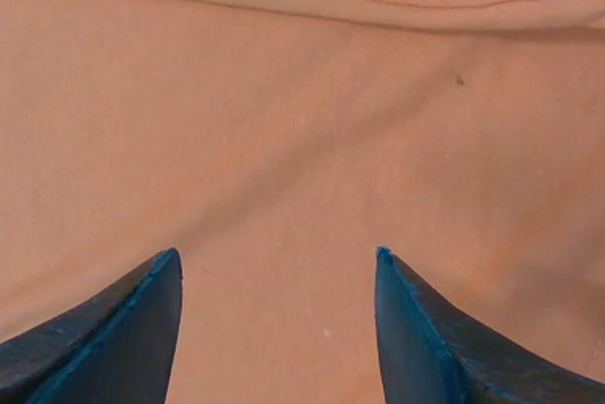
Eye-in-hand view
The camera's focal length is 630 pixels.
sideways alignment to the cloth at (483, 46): Right: 0.07 m
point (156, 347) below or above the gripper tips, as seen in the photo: Below
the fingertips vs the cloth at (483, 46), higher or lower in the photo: Lower
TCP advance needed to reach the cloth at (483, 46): 0.08 m
